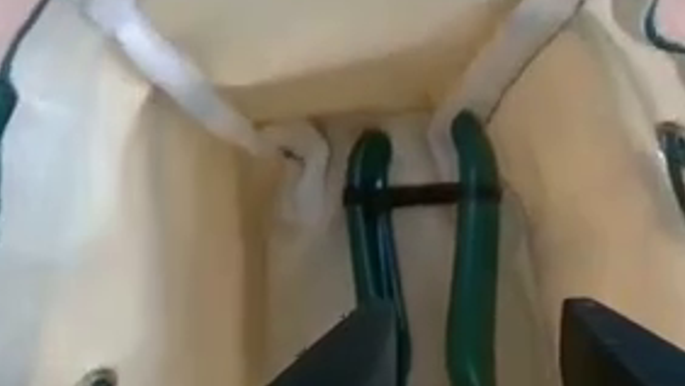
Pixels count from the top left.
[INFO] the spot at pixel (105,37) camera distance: 14 cm
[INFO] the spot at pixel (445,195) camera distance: 25 cm
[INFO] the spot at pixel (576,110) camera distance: 17 cm
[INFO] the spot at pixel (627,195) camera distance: 17 cm
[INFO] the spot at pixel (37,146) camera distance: 13 cm
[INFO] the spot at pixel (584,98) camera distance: 17 cm
